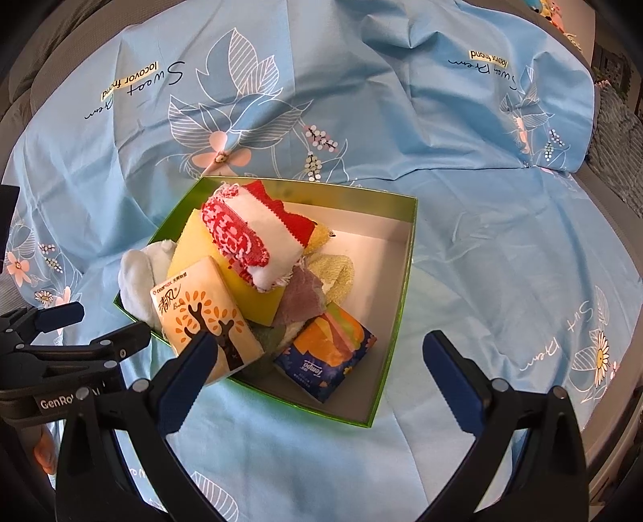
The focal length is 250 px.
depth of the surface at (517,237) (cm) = 27
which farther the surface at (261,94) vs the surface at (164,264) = surface at (261,94)
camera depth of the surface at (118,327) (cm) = 26
